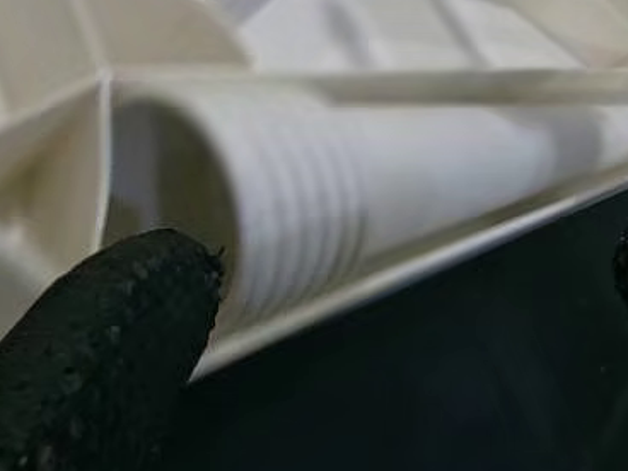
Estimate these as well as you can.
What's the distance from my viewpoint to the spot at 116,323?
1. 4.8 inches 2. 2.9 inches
2.
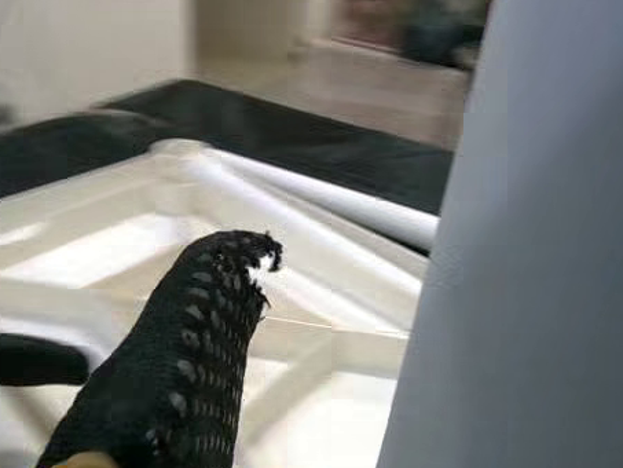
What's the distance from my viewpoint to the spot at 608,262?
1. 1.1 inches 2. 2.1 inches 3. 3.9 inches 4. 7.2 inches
2.
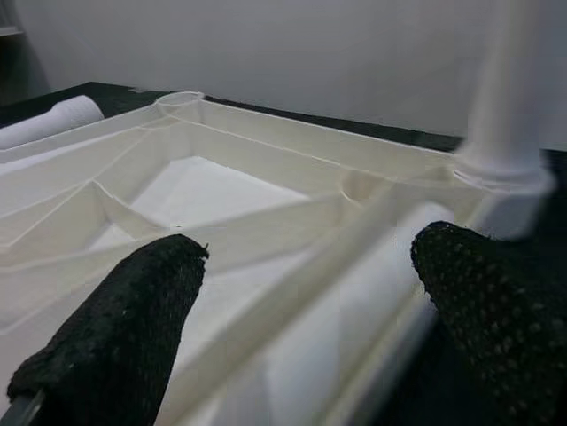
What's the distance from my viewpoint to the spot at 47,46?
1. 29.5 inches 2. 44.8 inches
1.
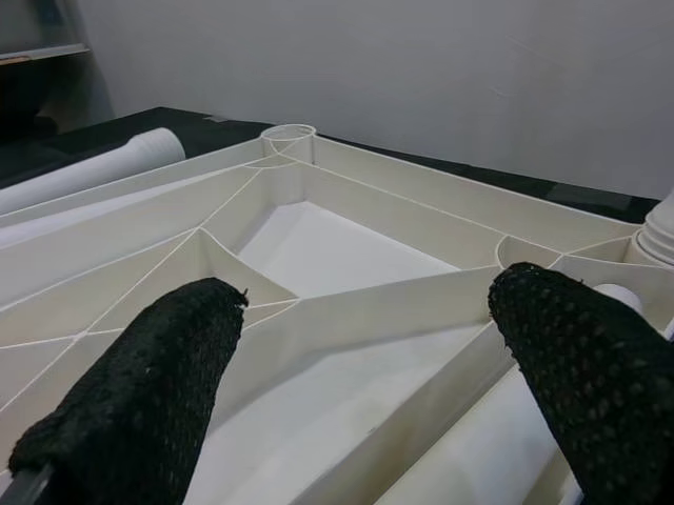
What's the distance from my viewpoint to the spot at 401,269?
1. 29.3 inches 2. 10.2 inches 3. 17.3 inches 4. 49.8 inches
2.
